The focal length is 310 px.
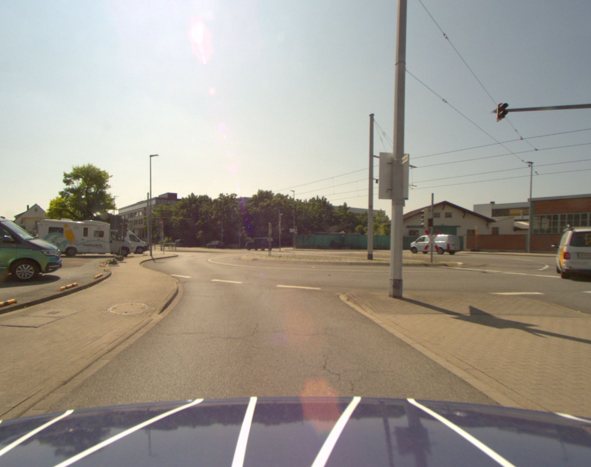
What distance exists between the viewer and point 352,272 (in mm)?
15550

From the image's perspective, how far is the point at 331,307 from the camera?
8.26m

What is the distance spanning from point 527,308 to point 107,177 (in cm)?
5570

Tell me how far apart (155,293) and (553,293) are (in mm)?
12905

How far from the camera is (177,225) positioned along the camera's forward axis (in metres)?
71.2

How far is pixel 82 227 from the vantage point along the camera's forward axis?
21.3m

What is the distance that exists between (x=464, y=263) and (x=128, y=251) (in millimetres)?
26206

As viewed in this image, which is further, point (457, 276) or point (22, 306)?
point (457, 276)

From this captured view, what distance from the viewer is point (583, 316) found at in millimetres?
8075

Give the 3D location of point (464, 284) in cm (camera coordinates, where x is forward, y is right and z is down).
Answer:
(1311, 652, 203)

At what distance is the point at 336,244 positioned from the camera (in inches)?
1826

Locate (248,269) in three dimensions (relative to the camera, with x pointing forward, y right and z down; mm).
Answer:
(16448, -2658, 1950)

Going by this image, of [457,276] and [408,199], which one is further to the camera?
[457,276]

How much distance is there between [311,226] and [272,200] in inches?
428

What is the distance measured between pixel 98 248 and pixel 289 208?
149ft

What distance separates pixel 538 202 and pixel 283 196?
131 ft

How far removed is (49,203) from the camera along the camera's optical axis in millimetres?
46044

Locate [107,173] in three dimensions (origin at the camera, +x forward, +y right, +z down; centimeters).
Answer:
(4695, -3109, -993)

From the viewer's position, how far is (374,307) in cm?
800

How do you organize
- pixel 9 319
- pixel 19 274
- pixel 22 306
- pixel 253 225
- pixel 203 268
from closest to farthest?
pixel 9 319, pixel 22 306, pixel 19 274, pixel 203 268, pixel 253 225

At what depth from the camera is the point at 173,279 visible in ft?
42.0

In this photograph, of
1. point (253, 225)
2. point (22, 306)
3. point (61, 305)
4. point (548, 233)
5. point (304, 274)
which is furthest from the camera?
point (253, 225)
